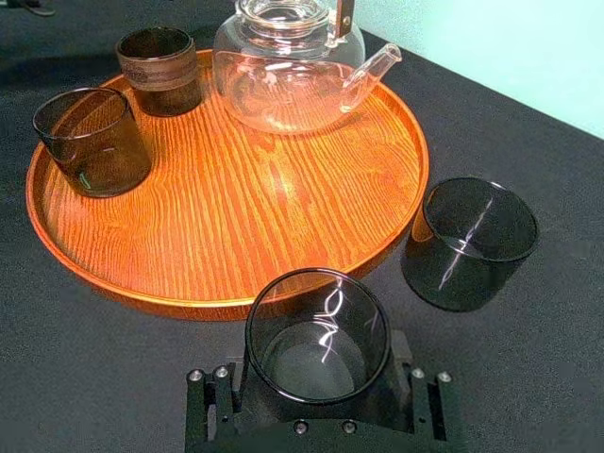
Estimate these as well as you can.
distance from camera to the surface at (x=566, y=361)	21.8cm
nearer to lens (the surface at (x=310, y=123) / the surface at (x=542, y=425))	The surface at (x=542, y=425)
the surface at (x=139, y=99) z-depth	35.8cm
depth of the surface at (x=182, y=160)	32.7cm
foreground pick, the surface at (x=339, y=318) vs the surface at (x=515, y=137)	The surface at (x=339, y=318)
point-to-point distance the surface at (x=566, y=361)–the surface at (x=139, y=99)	40.2cm
